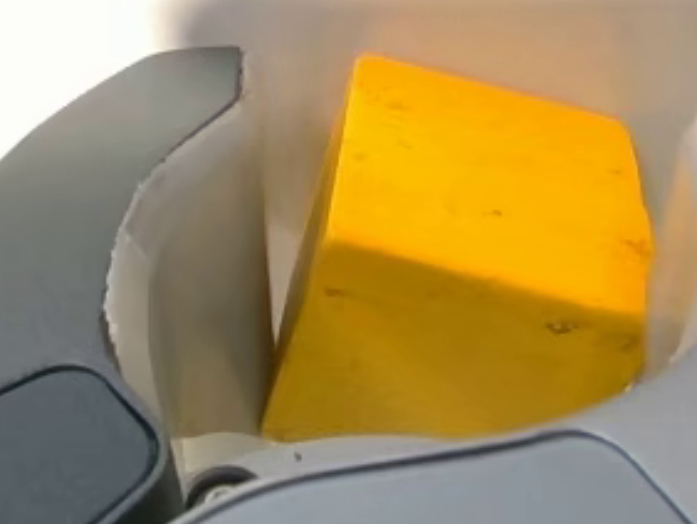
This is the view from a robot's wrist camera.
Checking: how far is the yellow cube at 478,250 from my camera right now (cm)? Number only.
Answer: 10.7
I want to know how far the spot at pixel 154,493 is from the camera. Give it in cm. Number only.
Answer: 6.8
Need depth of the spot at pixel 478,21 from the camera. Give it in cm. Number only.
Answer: 12.4
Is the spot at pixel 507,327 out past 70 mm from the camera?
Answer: yep
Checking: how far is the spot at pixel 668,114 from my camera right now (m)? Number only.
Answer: 0.130
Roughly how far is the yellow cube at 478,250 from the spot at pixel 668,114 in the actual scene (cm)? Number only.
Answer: 4.0
